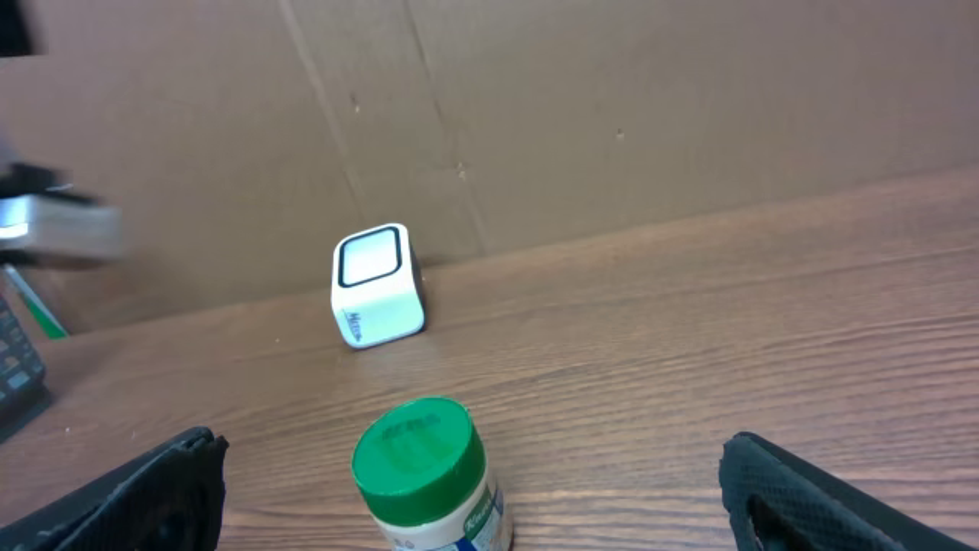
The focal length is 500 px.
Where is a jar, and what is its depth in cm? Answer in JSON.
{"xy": [422, 475], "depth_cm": 23.3}
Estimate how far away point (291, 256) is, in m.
0.722
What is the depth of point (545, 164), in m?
0.594
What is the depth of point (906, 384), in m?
0.300
